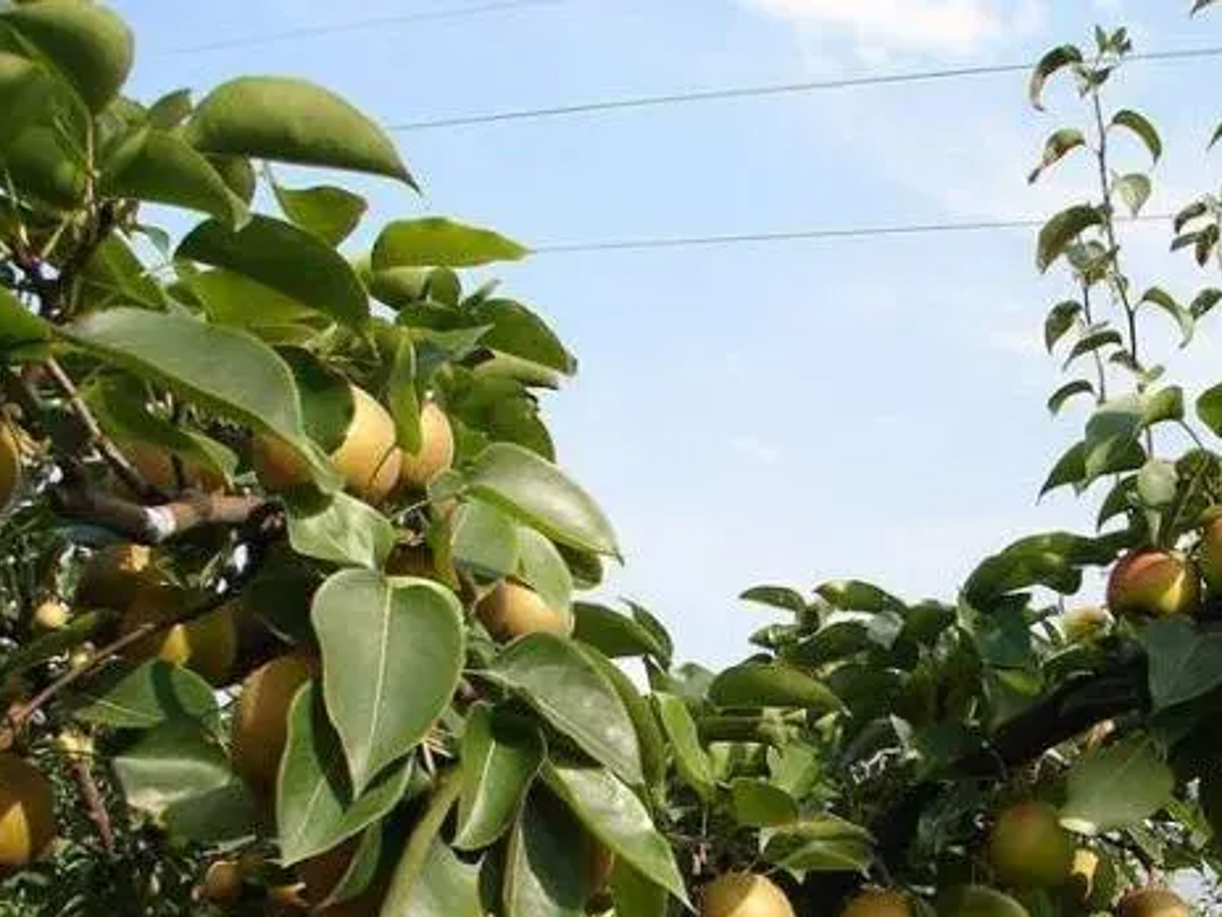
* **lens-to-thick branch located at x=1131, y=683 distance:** 1.88 m
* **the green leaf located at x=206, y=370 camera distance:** 1.27 m
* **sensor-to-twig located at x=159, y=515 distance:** 1.36 m
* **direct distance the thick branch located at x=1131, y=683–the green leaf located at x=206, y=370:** 0.83 m
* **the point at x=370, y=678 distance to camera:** 1.29 m
